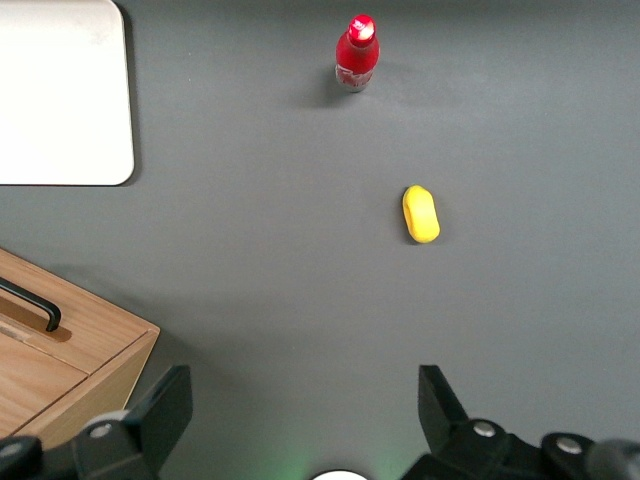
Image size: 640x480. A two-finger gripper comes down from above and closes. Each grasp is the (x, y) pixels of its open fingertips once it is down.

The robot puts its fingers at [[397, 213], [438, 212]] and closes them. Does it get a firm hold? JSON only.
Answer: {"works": true}

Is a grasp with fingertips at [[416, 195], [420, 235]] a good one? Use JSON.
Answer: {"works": false, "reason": "too_narrow"}

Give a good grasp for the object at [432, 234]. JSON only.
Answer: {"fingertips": [[397, 218], [437, 209]]}

